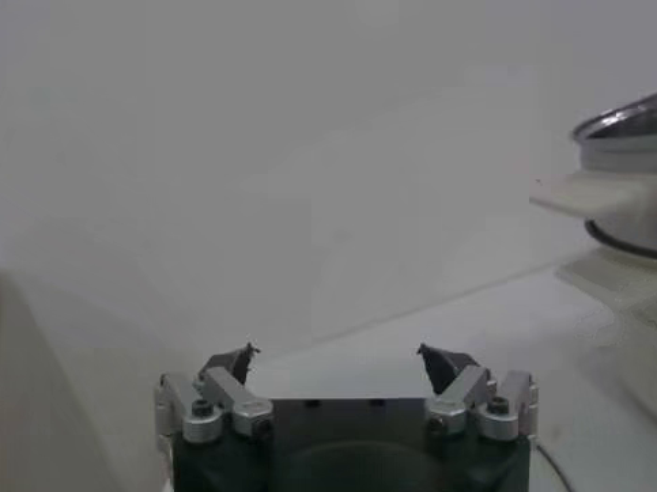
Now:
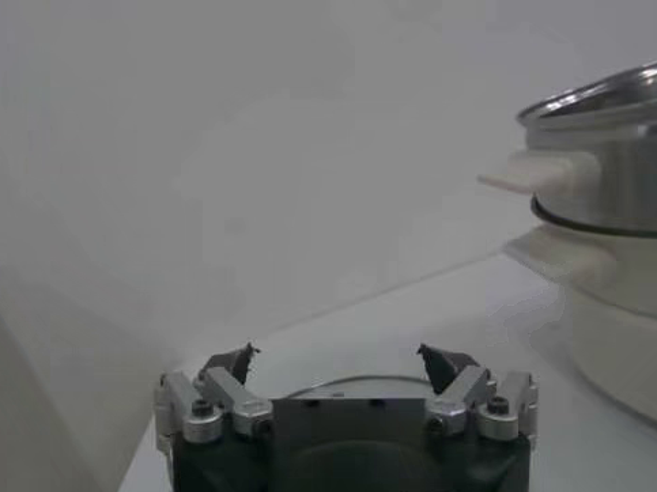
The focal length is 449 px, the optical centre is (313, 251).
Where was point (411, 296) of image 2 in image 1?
[447, 312]
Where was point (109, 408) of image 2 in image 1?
[142, 419]
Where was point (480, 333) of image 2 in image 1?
[523, 353]
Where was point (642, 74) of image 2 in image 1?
out of view
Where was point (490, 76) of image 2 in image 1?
[530, 87]
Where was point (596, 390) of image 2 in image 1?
[655, 421]
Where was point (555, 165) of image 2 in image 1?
[619, 189]
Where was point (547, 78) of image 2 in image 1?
[590, 87]
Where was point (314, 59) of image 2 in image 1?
[350, 72]
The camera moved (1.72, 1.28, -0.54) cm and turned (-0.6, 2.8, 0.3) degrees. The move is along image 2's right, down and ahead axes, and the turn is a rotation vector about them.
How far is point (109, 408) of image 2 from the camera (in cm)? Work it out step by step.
Match in image 1: (142, 419)
Lens distortion: small
With the camera's turn undone = (142, 419) rotated by (0.6, -2.8, -0.3) degrees = (118, 418)
Parallax in y = 418 - 408 = 10 px
Pixels from centre = 418 - 251 = 167 px
Depth = (focal length * move down - pixels from centre * move ahead) / parallax = (449 * 1.28 - 167 * (-0.54)) / 10 = (574.72 - (-90.18)) / 10 = 664.9 / 10 = 66.5 cm
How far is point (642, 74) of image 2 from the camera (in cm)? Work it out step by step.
Match in image 1: out of view, so can't triangulate
Depth ≈ 39.4 cm
